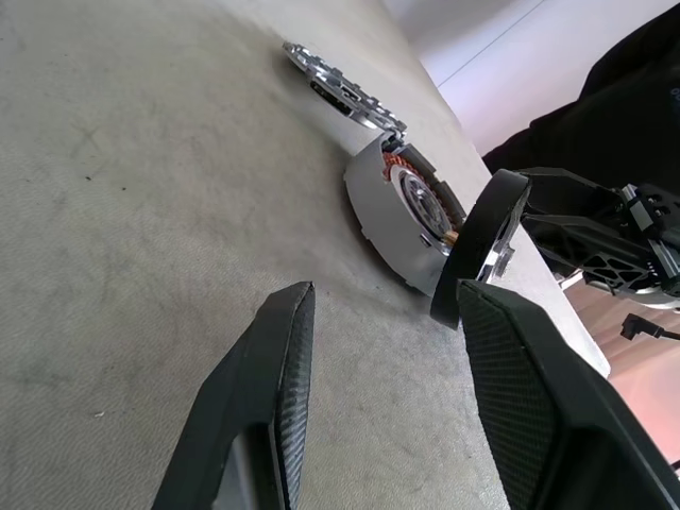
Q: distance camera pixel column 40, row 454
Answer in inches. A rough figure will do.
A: Approx. 3in
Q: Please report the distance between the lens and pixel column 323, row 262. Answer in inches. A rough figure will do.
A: Approx. 7in
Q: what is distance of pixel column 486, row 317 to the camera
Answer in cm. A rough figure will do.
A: Approx. 9cm
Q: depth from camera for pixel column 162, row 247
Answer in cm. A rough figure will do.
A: Approx. 12cm
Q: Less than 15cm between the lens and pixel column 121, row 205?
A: Yes
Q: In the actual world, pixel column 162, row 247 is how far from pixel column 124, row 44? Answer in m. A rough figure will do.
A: Approx. 0.09m
